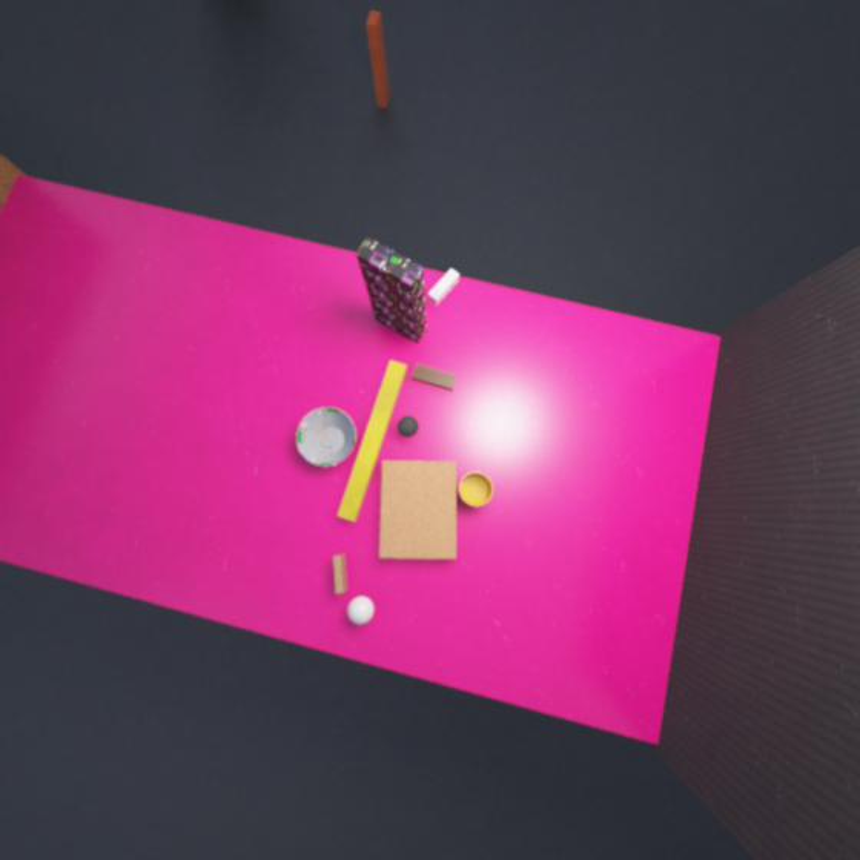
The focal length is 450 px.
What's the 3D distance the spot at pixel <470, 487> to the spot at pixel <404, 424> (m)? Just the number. 0.163
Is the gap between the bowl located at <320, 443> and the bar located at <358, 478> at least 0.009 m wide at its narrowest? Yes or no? Yes
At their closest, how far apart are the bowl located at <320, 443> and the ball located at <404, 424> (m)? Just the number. 0.074
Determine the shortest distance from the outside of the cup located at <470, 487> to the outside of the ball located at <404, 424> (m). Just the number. 0.117
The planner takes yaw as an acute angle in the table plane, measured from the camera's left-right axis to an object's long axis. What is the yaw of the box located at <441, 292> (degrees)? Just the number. 50
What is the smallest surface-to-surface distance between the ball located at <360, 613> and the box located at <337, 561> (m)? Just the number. 0.020
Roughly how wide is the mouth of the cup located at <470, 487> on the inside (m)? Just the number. 0.054
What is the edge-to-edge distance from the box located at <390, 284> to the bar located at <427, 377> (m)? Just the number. 0.043
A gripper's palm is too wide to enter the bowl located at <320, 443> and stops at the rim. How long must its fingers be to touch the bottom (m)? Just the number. 0.041
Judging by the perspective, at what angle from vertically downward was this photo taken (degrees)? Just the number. 10
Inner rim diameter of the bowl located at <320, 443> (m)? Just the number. 0.101
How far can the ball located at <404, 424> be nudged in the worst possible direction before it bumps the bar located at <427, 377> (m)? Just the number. 0.071
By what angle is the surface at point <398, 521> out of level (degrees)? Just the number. 0
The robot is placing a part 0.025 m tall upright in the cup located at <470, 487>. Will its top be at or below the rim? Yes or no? Yes
